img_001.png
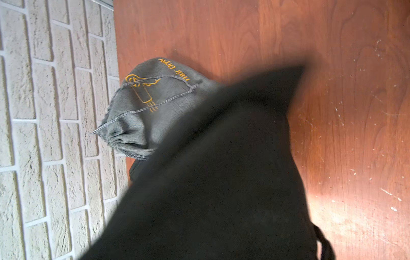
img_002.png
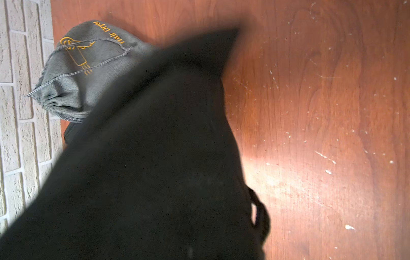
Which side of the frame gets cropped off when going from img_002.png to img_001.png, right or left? right
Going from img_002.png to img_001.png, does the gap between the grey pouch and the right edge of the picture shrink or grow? shrink
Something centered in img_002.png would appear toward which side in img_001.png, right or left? right
